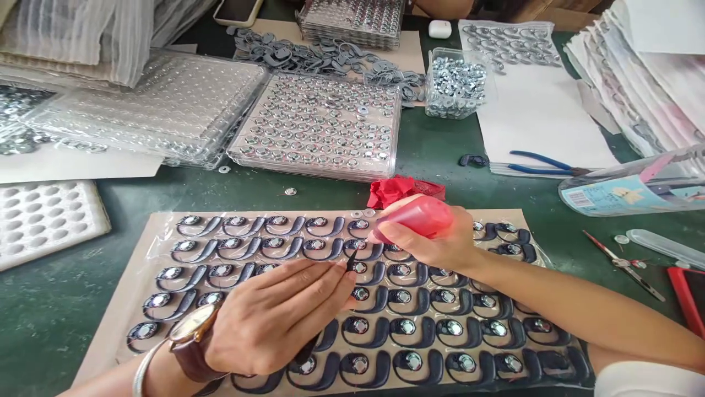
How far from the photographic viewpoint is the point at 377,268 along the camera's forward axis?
224 mm

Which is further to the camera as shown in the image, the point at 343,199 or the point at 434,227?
the point at 343,199

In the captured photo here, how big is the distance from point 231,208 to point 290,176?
102 mm

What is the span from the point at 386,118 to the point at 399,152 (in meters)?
0.078

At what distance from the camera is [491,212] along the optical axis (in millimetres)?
275

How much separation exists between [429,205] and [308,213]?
175 millimetres

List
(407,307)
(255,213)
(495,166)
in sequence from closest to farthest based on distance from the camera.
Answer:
(407,307) → (255,213) → (495,166)

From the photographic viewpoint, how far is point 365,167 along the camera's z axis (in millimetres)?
228

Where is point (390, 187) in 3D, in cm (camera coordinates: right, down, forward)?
(4.1, -1.5, 22.7)

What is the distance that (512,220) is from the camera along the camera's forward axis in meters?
0.270

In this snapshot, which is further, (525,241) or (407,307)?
(525,241)

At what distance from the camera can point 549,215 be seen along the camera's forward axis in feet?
0.931

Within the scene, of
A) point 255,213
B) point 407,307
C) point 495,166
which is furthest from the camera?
point 495,166

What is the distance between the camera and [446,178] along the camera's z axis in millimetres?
296

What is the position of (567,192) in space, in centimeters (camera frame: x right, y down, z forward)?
(34.9, -0.7, 28.8)

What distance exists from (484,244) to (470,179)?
140 mm

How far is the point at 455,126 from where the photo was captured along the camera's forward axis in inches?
13.54

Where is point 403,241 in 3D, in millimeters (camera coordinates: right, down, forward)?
(35, 49, 138)

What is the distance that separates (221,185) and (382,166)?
0.242 meters

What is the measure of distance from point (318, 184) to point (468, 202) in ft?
0.814

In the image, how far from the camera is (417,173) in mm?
292

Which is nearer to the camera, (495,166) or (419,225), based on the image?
(419,225)

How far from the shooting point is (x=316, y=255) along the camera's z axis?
0.227m
